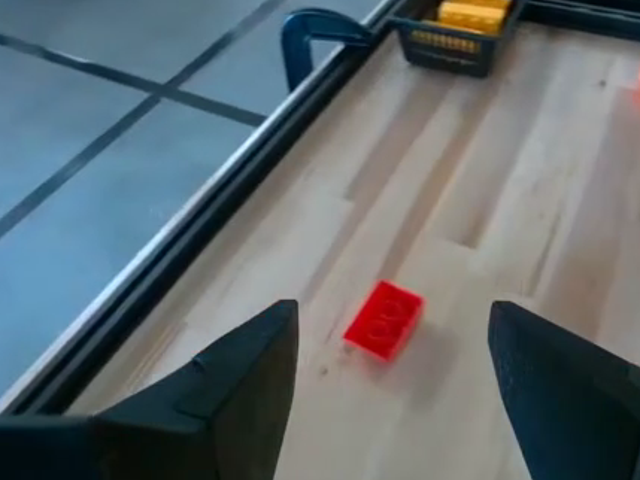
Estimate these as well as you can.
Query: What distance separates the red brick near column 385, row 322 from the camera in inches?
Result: It's 11.5 inches away.
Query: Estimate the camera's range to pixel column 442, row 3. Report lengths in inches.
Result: Around 20.9 inches.
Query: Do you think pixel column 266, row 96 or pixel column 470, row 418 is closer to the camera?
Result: The closer one is pixel column 470, row 418.
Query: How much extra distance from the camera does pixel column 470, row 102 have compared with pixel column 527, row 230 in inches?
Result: My estimate is 4.0 inches.
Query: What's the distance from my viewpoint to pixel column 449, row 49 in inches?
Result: Its depth is about 17.9 inches.
